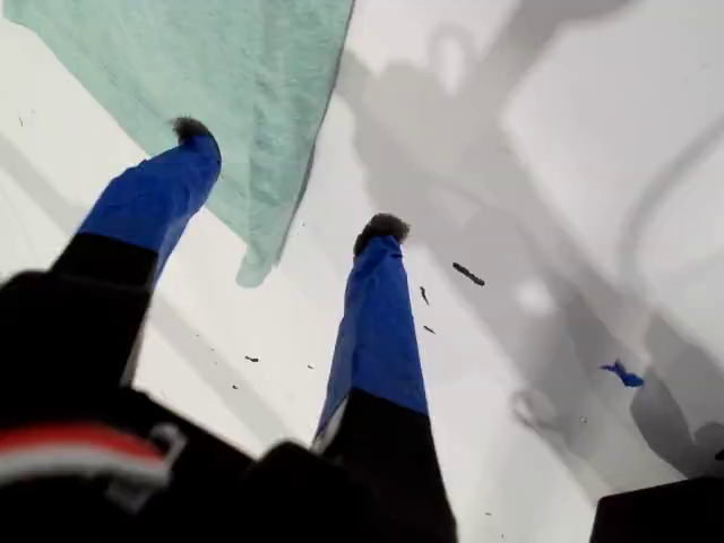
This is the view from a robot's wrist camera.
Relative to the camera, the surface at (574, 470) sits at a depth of 0.210 metres.
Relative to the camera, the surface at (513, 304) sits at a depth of 0.197 metres.
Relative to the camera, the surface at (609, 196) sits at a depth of 0.170 metres.
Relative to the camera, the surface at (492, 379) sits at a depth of 0.213 metres.
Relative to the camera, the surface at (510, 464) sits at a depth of 0.223 metres.
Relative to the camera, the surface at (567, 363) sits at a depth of 0.196 metres.
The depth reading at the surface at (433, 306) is 0.214 metres.
